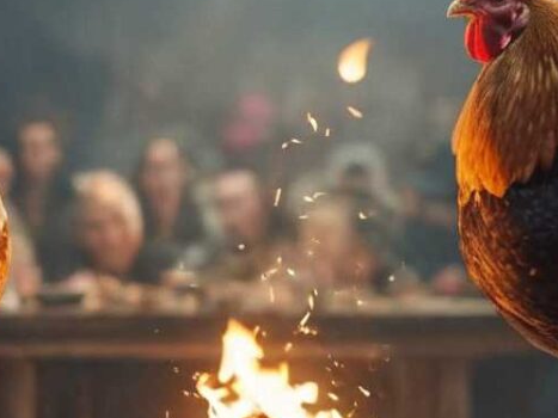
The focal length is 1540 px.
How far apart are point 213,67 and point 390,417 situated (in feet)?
16.8

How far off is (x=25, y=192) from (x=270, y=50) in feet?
10.9

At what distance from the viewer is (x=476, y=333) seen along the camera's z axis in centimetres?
917

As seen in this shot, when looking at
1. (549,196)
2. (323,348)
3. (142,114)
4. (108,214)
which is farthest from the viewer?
(142,114)

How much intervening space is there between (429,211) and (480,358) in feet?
5.64

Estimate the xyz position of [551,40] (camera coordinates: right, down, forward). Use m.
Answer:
(0.75, -0.46, 4.22)

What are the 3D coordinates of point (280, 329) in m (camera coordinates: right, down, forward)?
(0.01, 0.70, 9.00)

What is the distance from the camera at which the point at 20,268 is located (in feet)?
33.4

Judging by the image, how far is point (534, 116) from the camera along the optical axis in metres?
4.16

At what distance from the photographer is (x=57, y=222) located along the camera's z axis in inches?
433

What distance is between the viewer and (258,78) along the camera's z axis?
13427 millimetres

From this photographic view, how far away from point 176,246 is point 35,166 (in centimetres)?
137

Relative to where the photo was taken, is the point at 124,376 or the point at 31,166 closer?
the point at 124,376

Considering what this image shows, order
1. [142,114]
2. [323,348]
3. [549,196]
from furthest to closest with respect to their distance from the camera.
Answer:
[142,114] → [323,348] → [549,196]

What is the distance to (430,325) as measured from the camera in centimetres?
901

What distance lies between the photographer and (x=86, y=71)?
13.0m

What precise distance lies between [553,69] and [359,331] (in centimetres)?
488

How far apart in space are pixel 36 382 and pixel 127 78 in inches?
185

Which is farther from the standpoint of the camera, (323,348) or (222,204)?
(222,204)

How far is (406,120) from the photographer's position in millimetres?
12936

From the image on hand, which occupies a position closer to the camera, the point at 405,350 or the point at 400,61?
the point at 405,350

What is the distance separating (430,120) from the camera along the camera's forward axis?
42.1ft

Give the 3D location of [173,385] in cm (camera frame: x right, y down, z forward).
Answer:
(-62, 104, 905)
